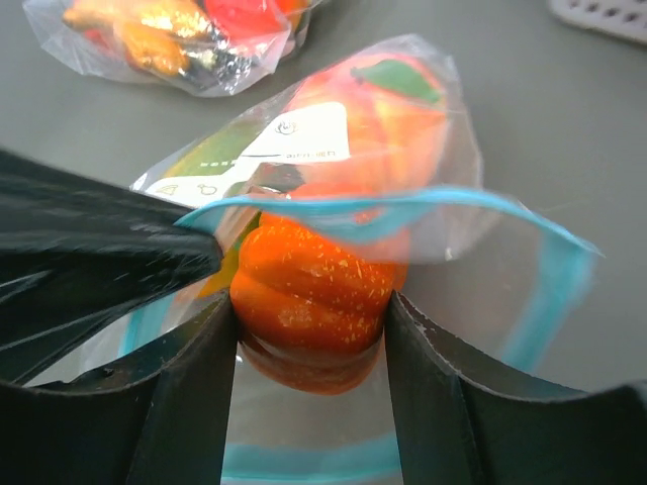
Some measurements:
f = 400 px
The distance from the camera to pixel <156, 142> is 29.5 centimeters.
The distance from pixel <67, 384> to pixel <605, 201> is 22.0 centimeters.
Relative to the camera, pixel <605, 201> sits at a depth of 18.7 centimeters.
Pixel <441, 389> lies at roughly 7.9 centimeters from the camera.
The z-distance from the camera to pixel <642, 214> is 18.0 centimeters.
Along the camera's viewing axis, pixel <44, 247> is 6.7 centimeters out.
